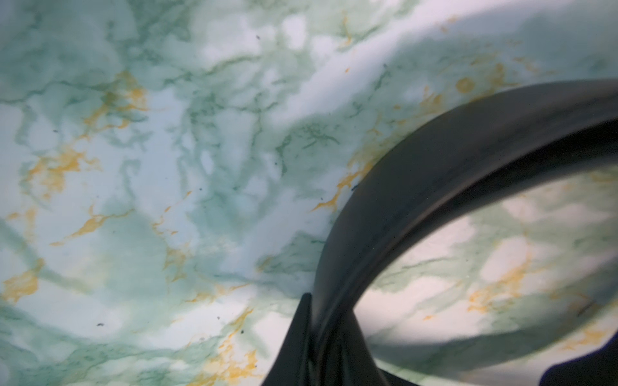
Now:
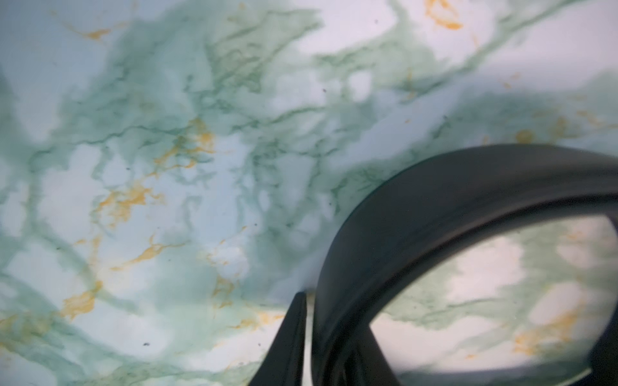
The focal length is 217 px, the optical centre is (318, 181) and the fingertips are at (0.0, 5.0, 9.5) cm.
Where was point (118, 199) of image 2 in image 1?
[49, 166]
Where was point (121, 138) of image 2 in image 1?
[43, 95]
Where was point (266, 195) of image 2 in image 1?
[208, 156]
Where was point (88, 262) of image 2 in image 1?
[25, 238]
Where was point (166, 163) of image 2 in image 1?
[97, 123]
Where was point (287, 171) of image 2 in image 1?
[228, 129]
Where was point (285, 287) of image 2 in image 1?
[237, 256]
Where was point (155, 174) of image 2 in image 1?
[86, 136]
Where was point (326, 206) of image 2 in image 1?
[272, 166]
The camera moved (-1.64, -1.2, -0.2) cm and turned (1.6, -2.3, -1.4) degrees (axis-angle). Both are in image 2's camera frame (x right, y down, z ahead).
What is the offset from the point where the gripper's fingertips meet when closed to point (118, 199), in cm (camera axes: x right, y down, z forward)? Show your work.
In image 1: (49, 166)
Lens distortion: small
Without the rotation = (49, 166) rotated by (-1.6, 2.3, 1.4) degrees = (71, 166)
Disparity in x = 71 - 118 = -47 px
Pixels from centre = 71 - 318 = -247 px
Depth = (focal length × move right - pixels from centre × move ahead) / disparity = (217 × (-1.64) - (-247) × (-0.2)) / (-47) = (-355.88 - 49.4) / (-47) = -405.28 / (-47) = 8.6 cm
Right of the camera = (x - centre x) × depth / focal length = (118 - 318) × 8.6 / 217 = -7.9 cm
Down from the camera = (y - centre y) × depth / focal length = (199 - 181) × 8.6 / 217 = 0.7 cm
From the fingertips = (right, down, depth) - fingertips = (-7.9, 0.7, 8.6) - (0.0, 5.0, 9.5) = (-7.9, -4.3, -0.9) cm
Between the fingers? no
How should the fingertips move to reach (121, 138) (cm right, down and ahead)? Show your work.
In image 1: (43, 95)
Lens distortion: small
Without the rotation = (43, 95) rotated by (-1.6, 2.3, 1.4) degrees = (69, 100)
Disparity in x = 69 - 121 = -52 px
Pixels from centre = 69 - 318 = -249 px
Depth = (focal length × move right - pixels from centre × move ahead) / disparity = (217 × (-1.64) - (-249) × (-0.2)) / (-52) = (-355.88 - 49.8) / (-52) = -405.68 / (-52) = 7.8 cm
Right of the camera = (x - centre x) × depth / focal length = (121 - 318) × 7.8 / 217 = -7.1 cm
Down from the camera = (y - centre y) × depth / focal length = (138 - 181) × 7.8 / 217 = -1.5 cm
From the fingertips = (right, down, depth) - fingertips = (-7.1, -1.5, 7.8) - (0.0, 5.0, 9.5) = (-7.1, -6.5, -1.7) cm
Between the fingers? no
